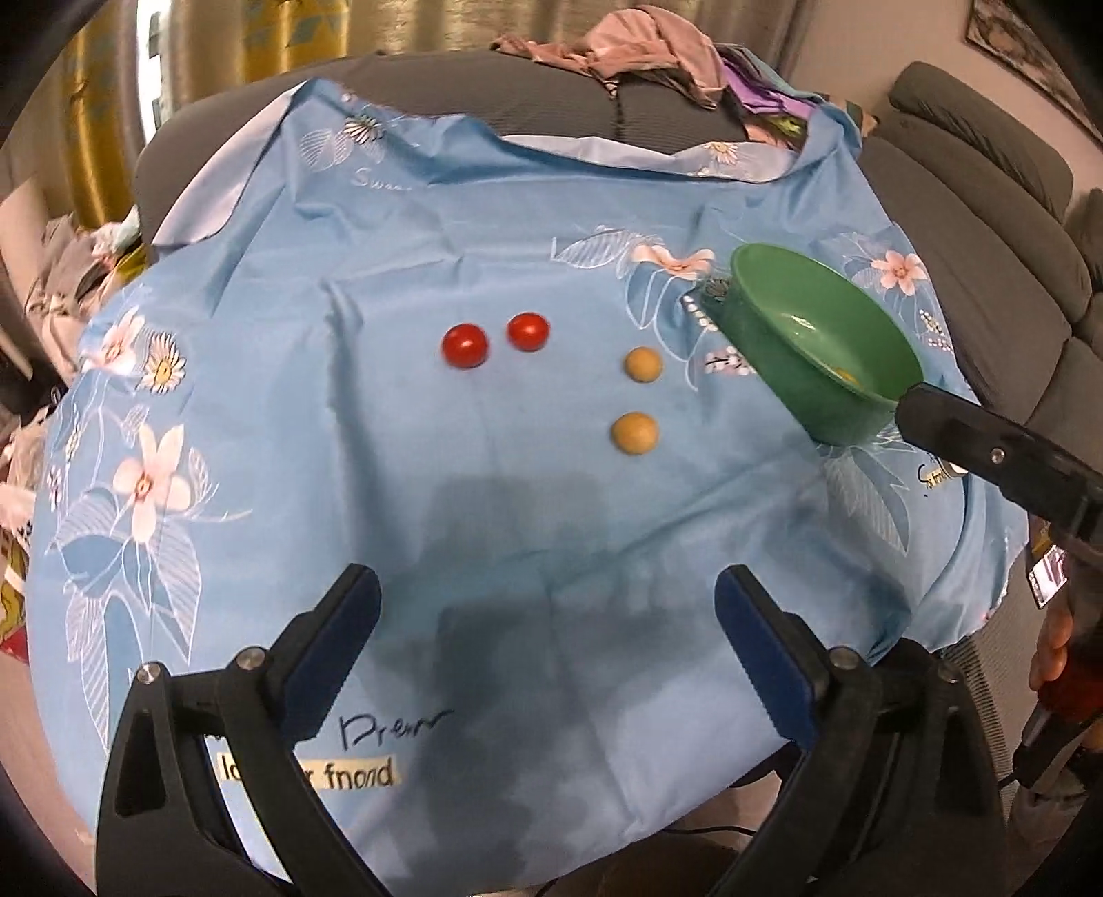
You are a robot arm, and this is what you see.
Prompt: Should the camera swing right or left to bring the green bowl at (821,343) toward the centre of the view?
Response: right

Prompt: If you stood opposite the camera facing the lens, which side is the blue floral cloth at (266,421) on, right or left?
Response: right

